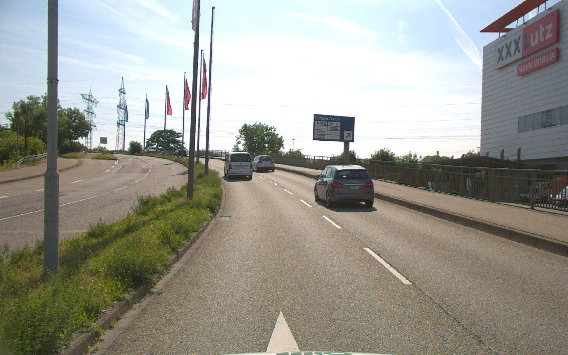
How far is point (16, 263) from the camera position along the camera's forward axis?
6.00m

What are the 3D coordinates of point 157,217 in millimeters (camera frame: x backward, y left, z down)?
(-12040, 3303, 1033)

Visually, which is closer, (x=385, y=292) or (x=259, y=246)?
(x=385, y=292)

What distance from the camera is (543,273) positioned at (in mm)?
7256

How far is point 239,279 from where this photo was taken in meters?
6.94

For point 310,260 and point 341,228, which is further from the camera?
point 341,228

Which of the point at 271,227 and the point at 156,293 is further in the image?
the point at 271,227

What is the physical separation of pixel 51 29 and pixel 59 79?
21.8 inches

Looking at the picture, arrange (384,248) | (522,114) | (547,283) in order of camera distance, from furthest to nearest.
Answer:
1. (522,114)
2. (384,248)
3. (547,283)

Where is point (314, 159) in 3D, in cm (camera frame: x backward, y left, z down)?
(-4735, -252, -140)

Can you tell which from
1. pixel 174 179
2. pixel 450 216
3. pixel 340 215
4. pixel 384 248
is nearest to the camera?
pixel 384 248

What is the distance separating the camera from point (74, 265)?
241 inches

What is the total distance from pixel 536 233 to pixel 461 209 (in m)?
5.07

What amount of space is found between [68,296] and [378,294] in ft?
11.9

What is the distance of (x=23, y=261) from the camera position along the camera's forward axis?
6247mm

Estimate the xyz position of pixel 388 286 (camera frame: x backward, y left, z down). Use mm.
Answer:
(-6483, -1360, 1446)

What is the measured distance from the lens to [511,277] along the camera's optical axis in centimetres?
696

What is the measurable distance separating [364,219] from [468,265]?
6848mm

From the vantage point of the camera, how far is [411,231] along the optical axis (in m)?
11.9

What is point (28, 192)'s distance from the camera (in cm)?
2293

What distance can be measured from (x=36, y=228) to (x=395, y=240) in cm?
795

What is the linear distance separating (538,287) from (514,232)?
4.54m

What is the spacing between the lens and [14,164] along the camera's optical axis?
39.1m
